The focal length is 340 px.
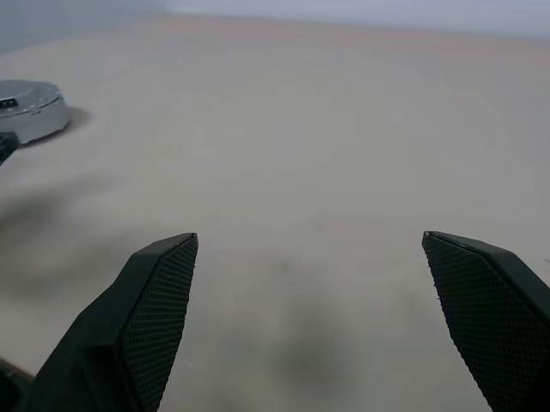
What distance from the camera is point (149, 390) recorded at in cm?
6.8

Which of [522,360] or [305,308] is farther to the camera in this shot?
[305,308]

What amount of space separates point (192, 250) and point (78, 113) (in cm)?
33.3

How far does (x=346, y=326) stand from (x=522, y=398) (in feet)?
0.266

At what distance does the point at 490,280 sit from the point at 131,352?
0.074 metres

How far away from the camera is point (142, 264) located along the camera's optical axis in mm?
75

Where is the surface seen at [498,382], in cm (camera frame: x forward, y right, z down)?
(6.9, 4.7, 3.6)

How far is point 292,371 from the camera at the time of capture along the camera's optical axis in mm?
127

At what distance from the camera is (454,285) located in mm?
87

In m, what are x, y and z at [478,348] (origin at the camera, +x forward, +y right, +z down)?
(0.076, 0.047, 0.032)

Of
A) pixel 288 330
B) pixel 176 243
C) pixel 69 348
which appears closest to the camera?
pixel 69 348

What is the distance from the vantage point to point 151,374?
0.068 meters

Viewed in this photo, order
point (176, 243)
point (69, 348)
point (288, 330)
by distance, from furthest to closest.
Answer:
point (288, 330)
point (176, 243)
point (69, 348)

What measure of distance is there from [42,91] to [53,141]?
0.167 ft

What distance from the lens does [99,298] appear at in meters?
0.065

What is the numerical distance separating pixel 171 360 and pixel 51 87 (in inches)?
13.54

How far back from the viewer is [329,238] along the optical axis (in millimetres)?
190

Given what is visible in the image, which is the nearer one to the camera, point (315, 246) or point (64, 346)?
point (64, 346)

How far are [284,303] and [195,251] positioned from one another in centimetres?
6.6

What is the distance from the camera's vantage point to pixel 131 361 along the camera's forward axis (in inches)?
2.39

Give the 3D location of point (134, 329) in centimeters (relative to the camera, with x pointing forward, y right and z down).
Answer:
(6.2, -2.5, 2.3)

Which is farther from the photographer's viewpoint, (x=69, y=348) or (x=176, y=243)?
(x=176, y=243)

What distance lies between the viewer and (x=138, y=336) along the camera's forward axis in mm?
64
